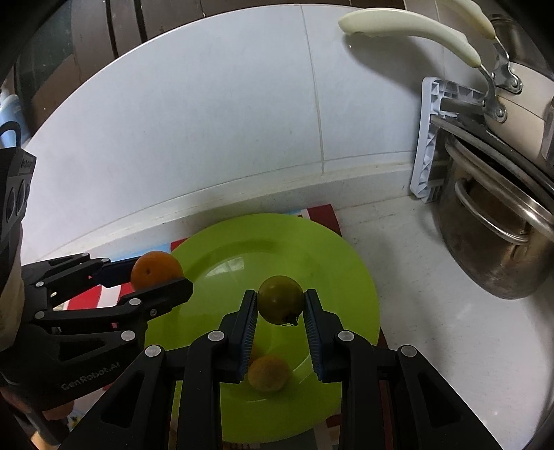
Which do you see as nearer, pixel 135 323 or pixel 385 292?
pixel 135 323

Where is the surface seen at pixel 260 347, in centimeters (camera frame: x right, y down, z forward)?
(-1.5, 8.6, 15.2)

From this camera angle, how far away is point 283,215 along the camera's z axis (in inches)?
9.14

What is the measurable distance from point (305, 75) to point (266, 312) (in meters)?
0.206

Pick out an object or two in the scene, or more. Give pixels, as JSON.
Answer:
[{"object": "steel pot", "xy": [491, 235]}]

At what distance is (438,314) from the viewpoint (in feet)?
0.472

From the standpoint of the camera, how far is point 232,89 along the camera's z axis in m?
0.163

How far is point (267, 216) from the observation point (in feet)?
0.772

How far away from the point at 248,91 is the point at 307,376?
0.244 m

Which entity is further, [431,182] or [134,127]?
[431,182]

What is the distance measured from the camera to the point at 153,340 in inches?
6.07

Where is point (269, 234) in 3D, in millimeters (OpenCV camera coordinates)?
(-11, -4, 222)

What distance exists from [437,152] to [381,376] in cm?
25.0

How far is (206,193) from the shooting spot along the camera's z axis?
23.5 cm

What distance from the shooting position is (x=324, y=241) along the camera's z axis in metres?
0.200

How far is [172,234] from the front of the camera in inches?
9.63

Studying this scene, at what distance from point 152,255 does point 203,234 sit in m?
0.104
